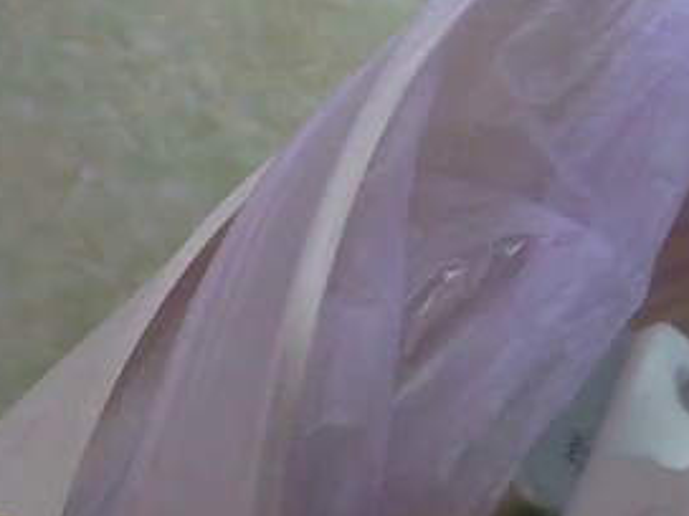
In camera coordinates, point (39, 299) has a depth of 38.8 cm.
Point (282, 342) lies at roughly 8.2 cm from the camera.
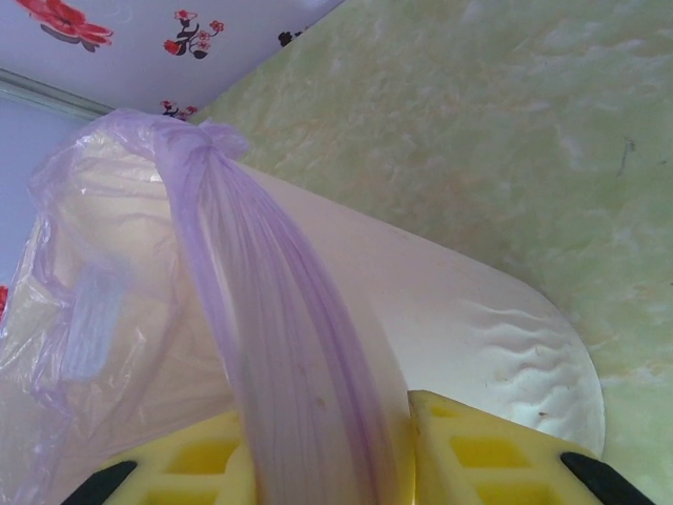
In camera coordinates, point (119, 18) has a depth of 58.1 cm.
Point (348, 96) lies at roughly 49.7 cm from the camera.
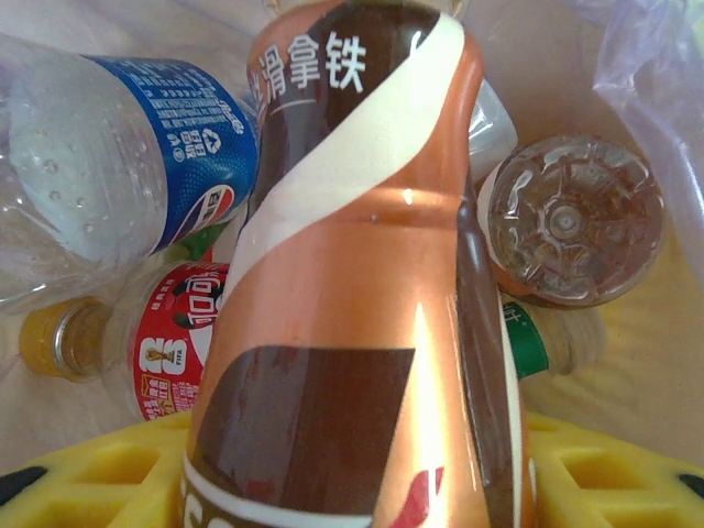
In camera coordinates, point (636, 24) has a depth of 9.8 cm.
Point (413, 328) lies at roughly 5.5 cm from the camera.
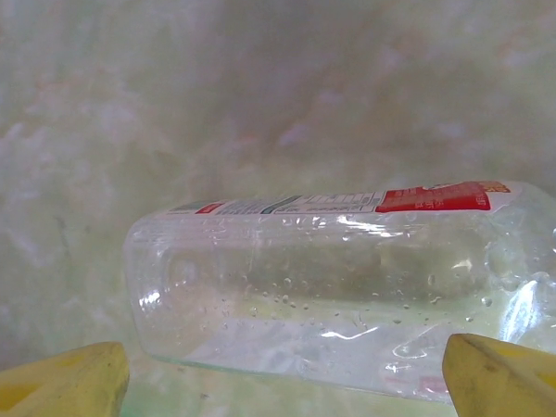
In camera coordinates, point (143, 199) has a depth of 20.5 cm.
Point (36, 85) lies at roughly 23.7 cm from the camera.
